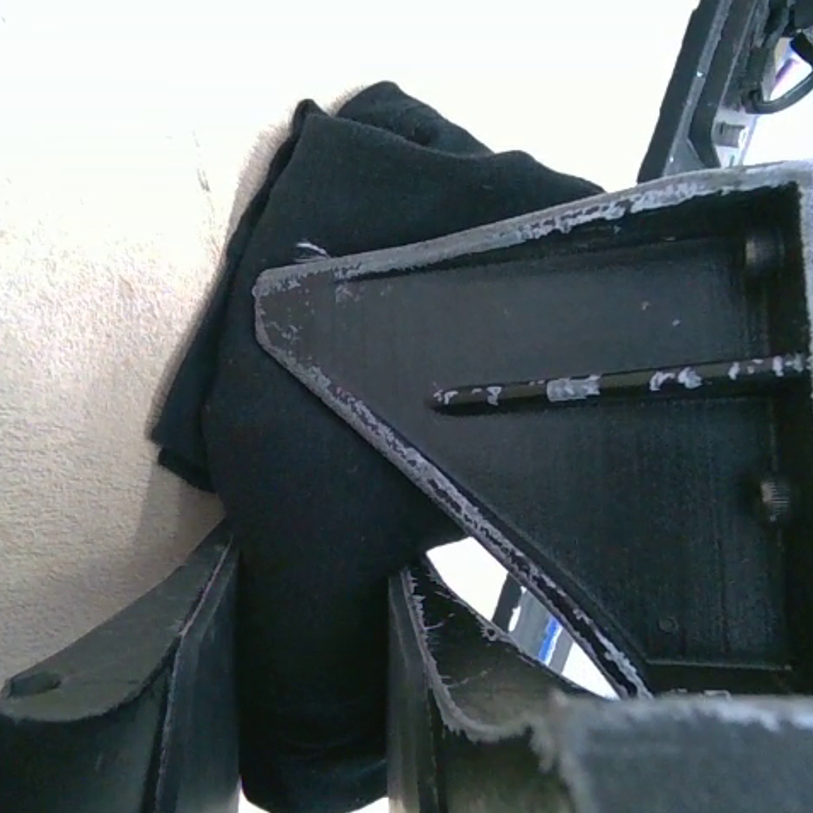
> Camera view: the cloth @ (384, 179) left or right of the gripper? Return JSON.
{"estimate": "right"}
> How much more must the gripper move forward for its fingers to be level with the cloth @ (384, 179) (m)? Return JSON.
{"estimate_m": 0.029}
